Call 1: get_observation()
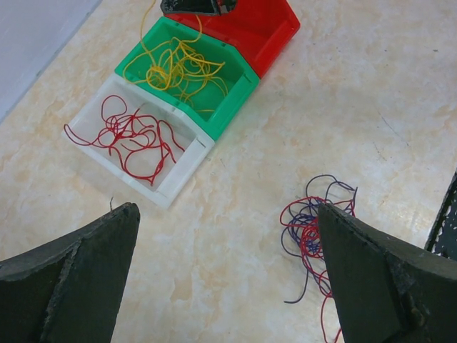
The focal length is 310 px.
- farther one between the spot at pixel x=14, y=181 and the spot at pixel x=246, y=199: the spot at pixel x=14, y=181
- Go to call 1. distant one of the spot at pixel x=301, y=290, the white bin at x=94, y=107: the white bin at x=94, y=107
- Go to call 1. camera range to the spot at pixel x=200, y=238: 43.2 centimeters
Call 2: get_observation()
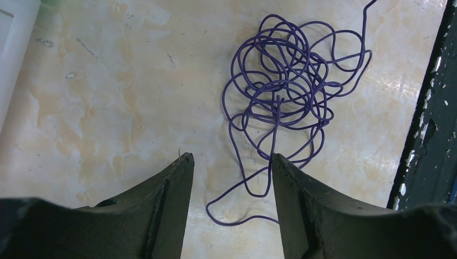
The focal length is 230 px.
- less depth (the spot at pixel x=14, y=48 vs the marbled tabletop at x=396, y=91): the spot at pixel x=14, y=48
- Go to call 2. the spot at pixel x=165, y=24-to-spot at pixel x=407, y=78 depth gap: 4.9 centimeters
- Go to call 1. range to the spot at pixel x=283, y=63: 51.0 centimeters
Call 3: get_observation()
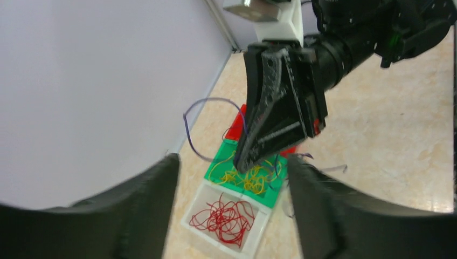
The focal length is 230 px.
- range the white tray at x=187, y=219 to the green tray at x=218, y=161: 15.8 centimeters
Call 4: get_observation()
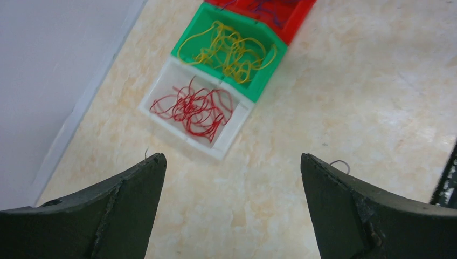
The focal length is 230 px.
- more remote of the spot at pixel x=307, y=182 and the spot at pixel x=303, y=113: the spot at pixel x=303, y=113
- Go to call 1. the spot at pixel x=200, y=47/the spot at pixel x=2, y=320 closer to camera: the spot at pixel x=2, y=320
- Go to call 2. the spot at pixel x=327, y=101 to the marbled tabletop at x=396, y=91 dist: 7.4 centimeters
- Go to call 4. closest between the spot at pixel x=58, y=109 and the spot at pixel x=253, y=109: the spot at pixel x=253, y=109
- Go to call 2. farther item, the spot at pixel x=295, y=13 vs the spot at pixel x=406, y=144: the spot at pixel x=406, y=144
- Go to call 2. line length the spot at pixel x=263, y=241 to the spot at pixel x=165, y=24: 19.3 centimeters
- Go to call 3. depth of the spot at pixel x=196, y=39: 87.8 centimeters
